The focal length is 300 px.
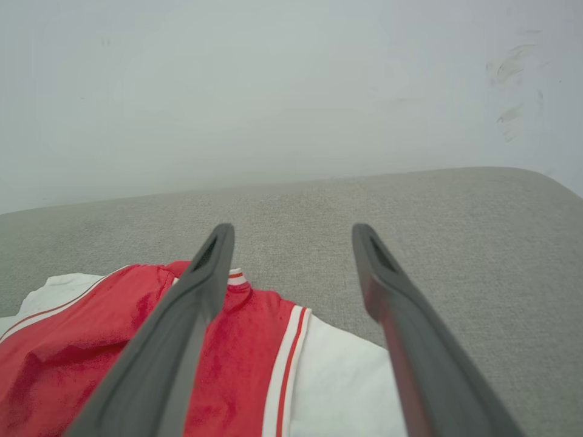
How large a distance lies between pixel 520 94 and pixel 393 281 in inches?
25.84

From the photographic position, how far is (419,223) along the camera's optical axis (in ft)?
1.157

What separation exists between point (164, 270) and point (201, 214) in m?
0.175

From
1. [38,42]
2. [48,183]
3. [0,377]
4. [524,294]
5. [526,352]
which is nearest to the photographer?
[0,377]

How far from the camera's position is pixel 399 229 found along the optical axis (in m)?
0.348

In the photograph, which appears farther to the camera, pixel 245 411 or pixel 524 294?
pixel 524 294

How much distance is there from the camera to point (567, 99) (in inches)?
21.03

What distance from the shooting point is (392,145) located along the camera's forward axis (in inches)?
24.24

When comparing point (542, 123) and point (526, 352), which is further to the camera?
point (542, 123)

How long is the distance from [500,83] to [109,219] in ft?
2.374

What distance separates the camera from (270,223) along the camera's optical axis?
1.280ft

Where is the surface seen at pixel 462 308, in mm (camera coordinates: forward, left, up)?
(258, -150, -78)

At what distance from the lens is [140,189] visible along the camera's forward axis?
0.725 metres

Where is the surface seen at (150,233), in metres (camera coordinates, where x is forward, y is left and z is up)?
(0.408, 0.196, -0.021)

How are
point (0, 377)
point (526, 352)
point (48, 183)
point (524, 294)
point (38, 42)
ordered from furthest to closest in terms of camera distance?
point (48, 183) → point (38, 42) → point (524, 294) → point (526, 352) → point (0, 377)

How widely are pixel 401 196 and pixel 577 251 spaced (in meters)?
0.194

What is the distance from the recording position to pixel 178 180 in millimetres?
702

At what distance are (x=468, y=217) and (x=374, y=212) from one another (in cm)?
11.0

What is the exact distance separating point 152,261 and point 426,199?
0.360 meters

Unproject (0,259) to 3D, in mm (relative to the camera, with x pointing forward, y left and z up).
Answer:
(415, 427, -61)

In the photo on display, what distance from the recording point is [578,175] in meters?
0.617

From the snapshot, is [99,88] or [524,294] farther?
[99,88]

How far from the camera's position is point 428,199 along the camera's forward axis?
15.48 inches
